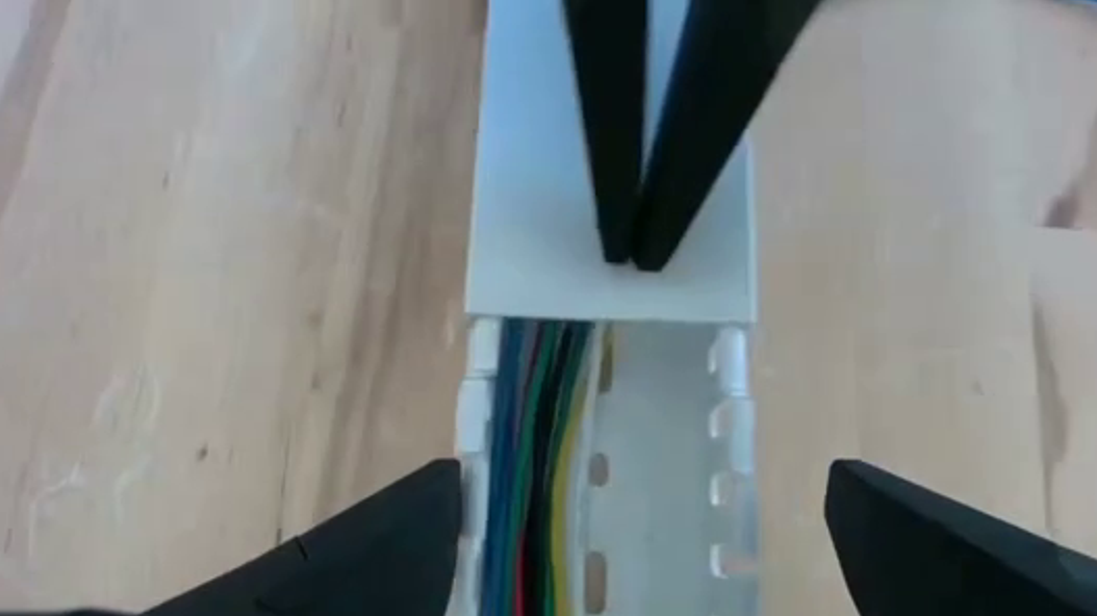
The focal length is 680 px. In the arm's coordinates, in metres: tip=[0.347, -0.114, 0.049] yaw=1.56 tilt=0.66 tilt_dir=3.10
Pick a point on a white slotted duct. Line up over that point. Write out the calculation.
White slotted duct: pixel (679, 515)
Spot straight below the gripper: (609, 524)
Gap right in the picture ≈ 0.016 m
Gap up in the picture ≈ 0.002 m
Picture right, in the arm's axes = (cos(yaw), sin(yaw)) = (cos(1.56), sin(1.56)) = (0.011, 1.000)
Picture up, in the arm's axes = (-sin(yaw), cos(yaw)) = (-1.000, 0.011)
Move = gap right · picture right + gap up · picture up = 0.016 · (0.011, 1.000) + 0.002 · (-1.000, 0.011) = (-0.002, 0.016) m
Target = tip + move = (0.347, -0.114) + (-0.002, 0.016) = (0.345, -0.098) m
Distance to move = √((-0.002)² + 0.016²) = 0.016 m
Lined up already (within 0.02 m)? 0.016 < 0.02, so yes
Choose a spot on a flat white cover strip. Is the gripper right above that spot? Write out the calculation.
Flat white cover strip: pixel (533, 221)
Spot straight below the gripper: (609, 524)
Gap right in the picture ≈ -0.017 m
Gap up in the picture ≈ 0.053 m
Picture right, in the arm's axes = (cos(yaw), sin(yaw)) = (cos(1.56), sin(1.56)) = (0.011, 1.000)
Picture up, in the arm's axes = (-sin(yaw), cos(yaw)) = (-1.000, 0.011)
Move = gap right · picture right + gap up · picture up = -0.017 · (0.011, 1.000) + 0.053 · (-1.000, 0.011) = (-0.053, -0.016) m
Target = tip + move = (0.347, -0.114) + (-0.053, -0.016) = (0.294, -0.130) m
Distance to move = √((-0.053)² + (-0.016)²) = 0.055 m
Lined up (within 0.02 m)? 0.055 ≥ 0.02, so no
